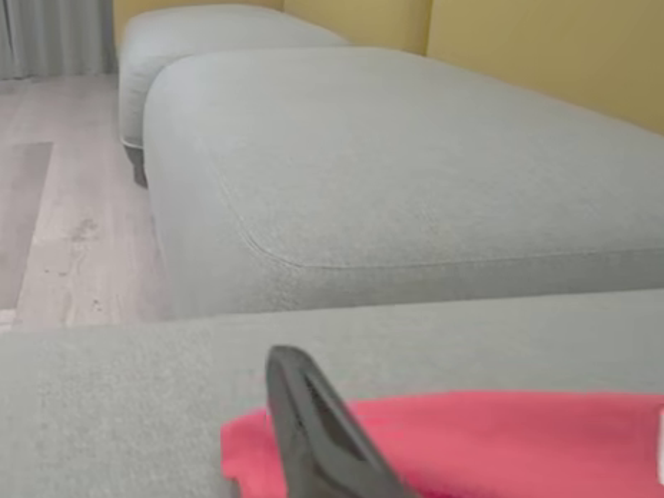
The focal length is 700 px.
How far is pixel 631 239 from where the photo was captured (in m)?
0.65

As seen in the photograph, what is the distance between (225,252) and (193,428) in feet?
1.24

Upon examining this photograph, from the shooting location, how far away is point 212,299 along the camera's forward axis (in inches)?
26.26

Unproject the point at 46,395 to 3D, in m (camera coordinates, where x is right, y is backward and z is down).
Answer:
(-0.131, -0.305, 0.068)

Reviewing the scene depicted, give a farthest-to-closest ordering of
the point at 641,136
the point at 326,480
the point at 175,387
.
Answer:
1. the point at 641,136
2. the point at 175,387
3. the point at 326,480

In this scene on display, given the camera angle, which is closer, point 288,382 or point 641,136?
point 288,382

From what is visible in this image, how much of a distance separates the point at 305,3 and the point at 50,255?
1.44 m

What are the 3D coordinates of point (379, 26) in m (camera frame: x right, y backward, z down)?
(0.102, -1.854, -0.539)

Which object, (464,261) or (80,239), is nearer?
(464,261)

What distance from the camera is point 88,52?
11.222 feet

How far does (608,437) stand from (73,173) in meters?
1.82

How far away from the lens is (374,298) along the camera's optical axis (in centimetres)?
57.0

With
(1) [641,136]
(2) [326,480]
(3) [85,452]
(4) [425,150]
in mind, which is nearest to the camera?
(2) [326,480]

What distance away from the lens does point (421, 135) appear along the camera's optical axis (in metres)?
0.82

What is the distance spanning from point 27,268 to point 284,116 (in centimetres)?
66.8

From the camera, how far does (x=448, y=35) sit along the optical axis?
156.7 centimetres

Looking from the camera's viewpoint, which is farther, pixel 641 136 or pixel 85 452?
pixel 641 136

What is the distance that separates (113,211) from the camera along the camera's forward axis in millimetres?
1614

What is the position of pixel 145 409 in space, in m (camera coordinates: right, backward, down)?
(-0.080, -0.298, 0.071)

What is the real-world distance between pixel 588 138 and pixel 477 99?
8.45 inches

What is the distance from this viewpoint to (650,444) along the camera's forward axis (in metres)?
0.24

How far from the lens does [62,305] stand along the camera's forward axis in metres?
1.16

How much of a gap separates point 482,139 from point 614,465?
0.59 meters
